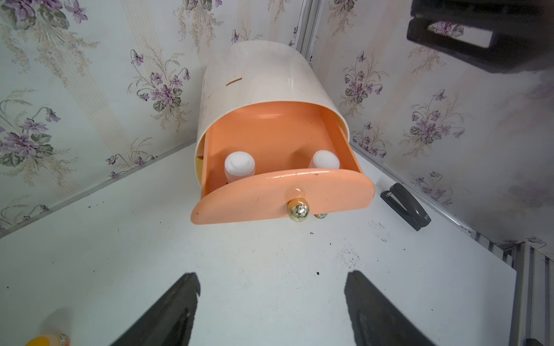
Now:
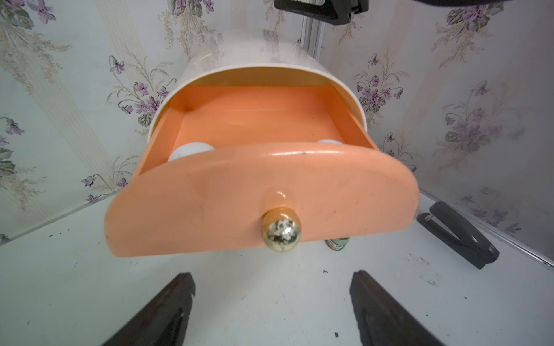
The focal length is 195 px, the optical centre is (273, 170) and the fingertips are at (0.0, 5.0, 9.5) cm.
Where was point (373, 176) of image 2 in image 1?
[350, 183]
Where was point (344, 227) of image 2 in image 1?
[332, 207]
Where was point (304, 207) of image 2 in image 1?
[310, 197]
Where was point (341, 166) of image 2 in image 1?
[333, 179]
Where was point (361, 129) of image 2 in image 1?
[346, 140]
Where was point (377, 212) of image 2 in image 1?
[352, 198]
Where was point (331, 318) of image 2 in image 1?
[315, 263]
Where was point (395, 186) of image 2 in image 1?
[361, 187]
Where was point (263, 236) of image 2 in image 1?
[289, 213]
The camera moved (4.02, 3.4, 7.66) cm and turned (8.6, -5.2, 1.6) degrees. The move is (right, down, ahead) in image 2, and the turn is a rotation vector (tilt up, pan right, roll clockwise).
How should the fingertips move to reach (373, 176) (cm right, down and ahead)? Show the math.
Same point in image 1: (350, 183)
Lens distortion: small
Without the rotation = (350, 183) rotated by (-8.6, 5.2, -1.6) degrees = (374, 212)
Disparity in y = 212 − 176 = 36 px
Pixels from centre = 212 − 170 = 42 px
Depth = (focal length × move down − pixels from centre × move ahead) ÷ disparity = (195 × 3.4 − 42 × 7.66) ÷ 36 = (663 − 321.72) ÷ 36 = 341.28 ÷ 36 = 9.5 cm
Right of the camera = (x − centre x) × depth ÷ focal length = (373 − 273) × 9.5 ÷ 195 = 4.9 cm
Down from the camera = (y − centre y) × depth ÷ focal length = (176 − 170) × 9.5 ÷ 195 = 0.3 cm
From the fingertips = (right, down, depth) − fingertips = (4.9, 0.3, 9.5) − (0.0, 5.0, 9.5) = (4.9, -4.7, 0.0) cm
Between the fingers? no
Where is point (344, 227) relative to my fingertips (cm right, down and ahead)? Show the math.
Same point in image 1: (332, 207)
Lens distortion: small
Without the rotation = (332, 207) rotated by (-8.6, 5.2, -1.6) degrees = (356, 238)
Disparity in x = 356 − 344 = 12 px
Pixels from centre = 356 − 273 = 83 px
Depth = (focal length × move right − pixels from centre × move ahead) ÷ disparity = (195 × 4.02 − 83 × 7.66) ÷ 12 = (783.9 − 635.78) ÷ 12 = 148.12 ÷ 12 = 12.3 cm
Right of the camera ≈ 4.5 cm
Down from the camera ≈ 3.4 cm
From the fingertips = (right, down, depth) − fingertips = (4.5, 3.4, 12.3) − (0.0, 5.0, 9.5) = (4.5, -1.6, 2.8) cm
Between the fingers? no
